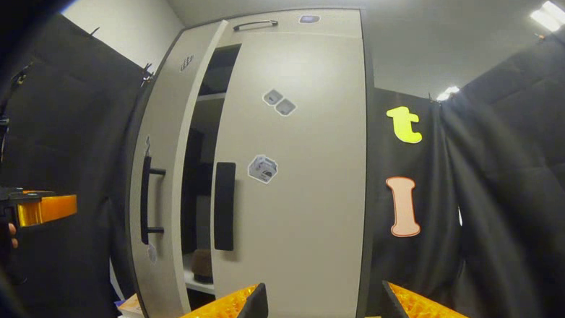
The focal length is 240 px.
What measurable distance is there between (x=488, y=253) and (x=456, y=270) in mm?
264

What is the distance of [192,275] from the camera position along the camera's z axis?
43.9cm

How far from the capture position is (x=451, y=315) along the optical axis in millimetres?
63

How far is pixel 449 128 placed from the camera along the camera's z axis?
1.090 meters

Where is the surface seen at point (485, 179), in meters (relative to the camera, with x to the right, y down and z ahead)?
(0.898, 0.067, 0.734)

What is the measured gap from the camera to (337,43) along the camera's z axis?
1.413ft

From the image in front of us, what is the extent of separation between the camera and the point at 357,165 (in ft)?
1.125

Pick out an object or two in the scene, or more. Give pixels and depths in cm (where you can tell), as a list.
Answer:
- shelf (205, 289): 38.8 cm
- door handle (145, 201)

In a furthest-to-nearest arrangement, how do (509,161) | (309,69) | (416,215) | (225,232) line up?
(416,215)
(509,161)
(309,69)
(225,232)

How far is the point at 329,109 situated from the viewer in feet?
1.205

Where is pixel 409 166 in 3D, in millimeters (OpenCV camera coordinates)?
(650, 29, 1064)

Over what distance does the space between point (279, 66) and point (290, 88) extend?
2.41 inches

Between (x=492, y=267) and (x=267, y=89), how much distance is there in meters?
1.073

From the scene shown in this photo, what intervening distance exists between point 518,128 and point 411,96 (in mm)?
800

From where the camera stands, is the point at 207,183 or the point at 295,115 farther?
the point at 207,183

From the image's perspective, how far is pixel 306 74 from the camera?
0.388 meters

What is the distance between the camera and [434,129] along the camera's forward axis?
1.166 meters

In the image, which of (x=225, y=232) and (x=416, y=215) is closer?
(x=225, y=232)
